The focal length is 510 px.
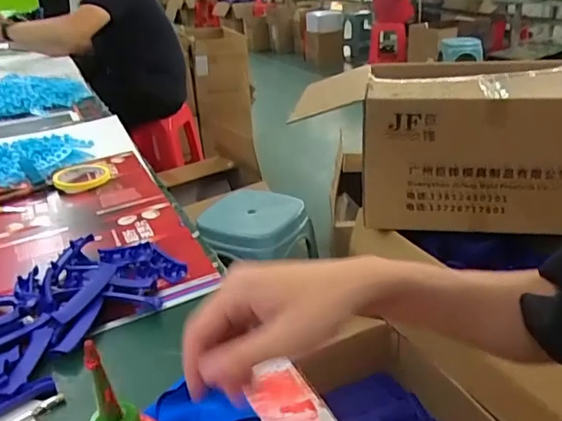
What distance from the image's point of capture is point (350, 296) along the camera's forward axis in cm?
33.0

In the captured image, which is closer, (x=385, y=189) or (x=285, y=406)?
(x=285, y=406)

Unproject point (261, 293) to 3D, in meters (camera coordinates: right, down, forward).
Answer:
(-0.012, 0.052, 0.322)

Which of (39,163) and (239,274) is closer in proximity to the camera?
(239,274)

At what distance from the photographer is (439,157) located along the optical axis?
1153 millimetres

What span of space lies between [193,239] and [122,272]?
5.03 inches

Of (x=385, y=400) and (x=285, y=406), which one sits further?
(x=385, y=400)

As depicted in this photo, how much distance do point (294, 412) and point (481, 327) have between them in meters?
0.180

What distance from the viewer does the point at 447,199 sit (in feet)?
3.879

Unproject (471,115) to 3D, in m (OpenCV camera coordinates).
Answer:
(0.417, -0.209, 1.102)

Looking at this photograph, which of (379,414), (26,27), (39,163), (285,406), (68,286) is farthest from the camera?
(26,27)

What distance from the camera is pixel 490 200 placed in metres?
1.170

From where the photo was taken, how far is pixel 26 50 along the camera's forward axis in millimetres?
2165

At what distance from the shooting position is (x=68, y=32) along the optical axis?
1.973 m

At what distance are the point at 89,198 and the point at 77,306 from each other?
36.2 centimetres

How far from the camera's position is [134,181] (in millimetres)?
956

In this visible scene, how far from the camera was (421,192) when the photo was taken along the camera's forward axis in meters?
1.188

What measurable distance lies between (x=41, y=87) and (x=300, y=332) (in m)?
1.488

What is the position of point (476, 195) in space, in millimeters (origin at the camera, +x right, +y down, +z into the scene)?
(454, -35, 1169)

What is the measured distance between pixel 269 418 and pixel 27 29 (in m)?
1.951

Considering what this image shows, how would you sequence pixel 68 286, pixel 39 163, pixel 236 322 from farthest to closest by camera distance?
pixel 39 163 > pixel 68 286 > pixel 236 322

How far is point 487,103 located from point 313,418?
876 mm

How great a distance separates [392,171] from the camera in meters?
1.179
